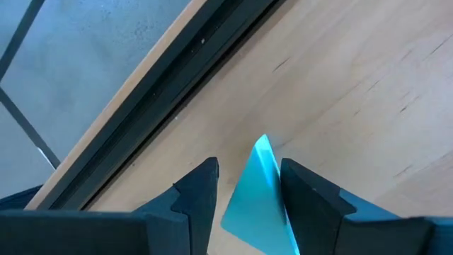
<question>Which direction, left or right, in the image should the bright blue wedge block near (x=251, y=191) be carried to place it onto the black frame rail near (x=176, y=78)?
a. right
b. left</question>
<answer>b. left</answer>
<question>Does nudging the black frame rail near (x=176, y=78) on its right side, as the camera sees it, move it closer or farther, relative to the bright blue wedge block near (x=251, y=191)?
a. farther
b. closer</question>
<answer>a. farther</answer>
